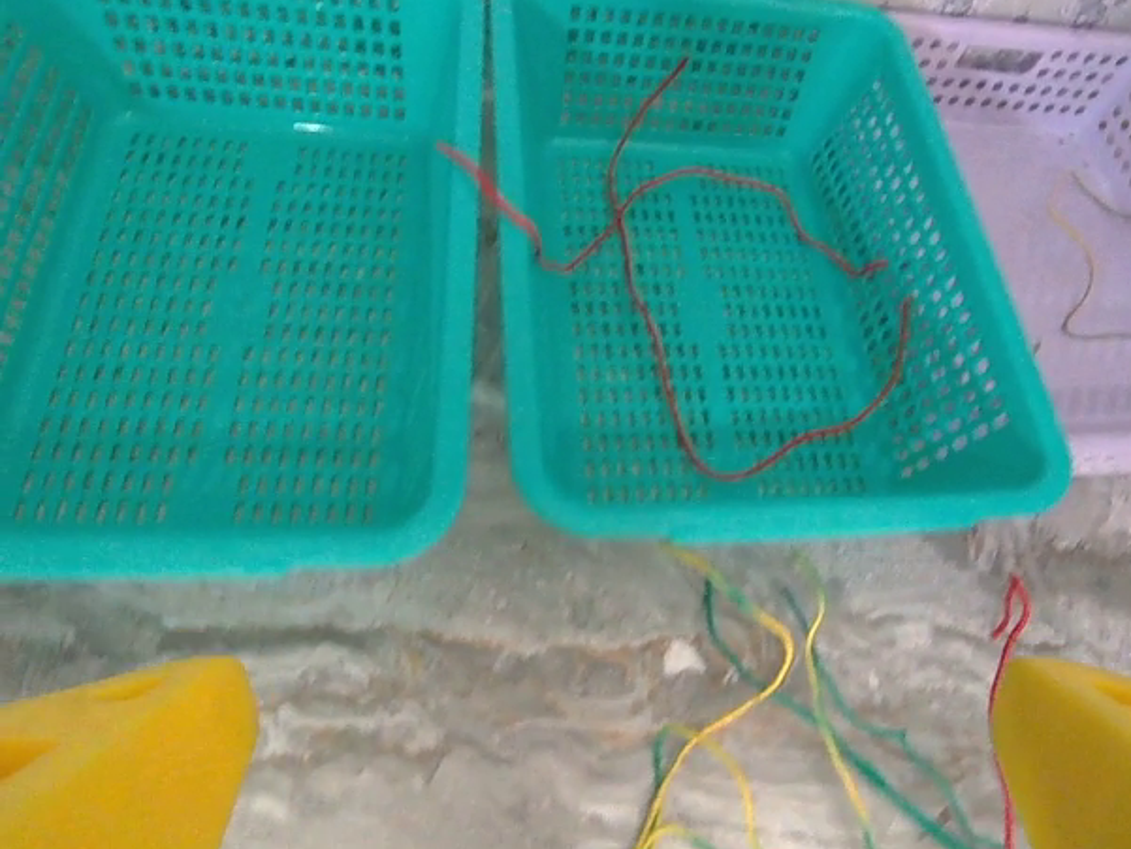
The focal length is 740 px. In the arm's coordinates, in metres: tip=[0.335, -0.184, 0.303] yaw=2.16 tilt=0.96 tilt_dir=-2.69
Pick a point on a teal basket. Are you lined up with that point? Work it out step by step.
Teal basket: pixel (239, 228)
Going straight down, the gripper lands at: (505, 792)
Gap right in the picture ≈ -0.182 m
Gap up in the picture ≈ 0.300 m
Picture right, in the arm's axes = (cos(yaw), sin(yaw)) = (cos(2.16), sin(2.16)) = (-0.556, 0.831)
Picture up, in the arm's axes = (-sin(yaw), cos(yaw)) = (-0.831, -0.556)
Move = gap right * picture right + gap up * picture up = -0.182 * (-0.556, 0.831) + 0.300 * (-0.831, -0.556) = (-0.148, -0.318) m
Target = tip + move = (0.335, -0.184) + (-0.148, -0.318) = (0.187, -0.502) m
Distance to move = sqrt((-0.148)^2 + (-0.318)^2) = 0.351 m
Lined up (within 0.02 m)? 0.351 >= 0.02, so no
